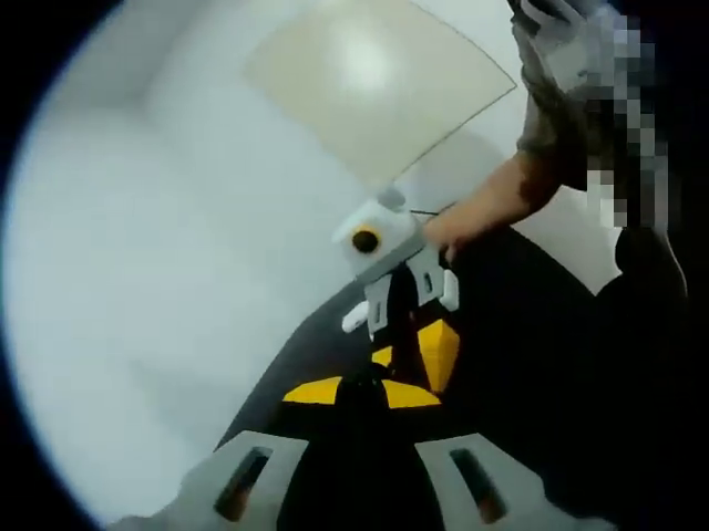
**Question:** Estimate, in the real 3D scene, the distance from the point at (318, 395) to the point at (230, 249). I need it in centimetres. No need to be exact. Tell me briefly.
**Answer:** Measured in 3D, the distance from the point at (318, 395) to the point at (230, 249) is 86 centimetres.

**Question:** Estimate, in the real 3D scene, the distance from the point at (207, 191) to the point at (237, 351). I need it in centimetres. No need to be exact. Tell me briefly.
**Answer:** Measured in 3D, the distance from the point at (207, 191) to the point at (237, 351) is 60 centimetres.

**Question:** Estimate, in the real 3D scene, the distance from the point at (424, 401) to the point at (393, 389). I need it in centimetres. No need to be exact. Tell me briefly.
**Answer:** Measured in 3D, the distance from the point at (424, 401) to the point at (393, 389) is 2 centimetres.

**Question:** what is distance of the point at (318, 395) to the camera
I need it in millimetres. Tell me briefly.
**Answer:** From the lens, the point at (318, 395) is about 86 millimetres away.

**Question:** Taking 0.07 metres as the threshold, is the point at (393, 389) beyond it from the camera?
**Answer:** Yes.

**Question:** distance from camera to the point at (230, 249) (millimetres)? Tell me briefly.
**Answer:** The point at (230, 249) is at a depth of 786 millimetres.

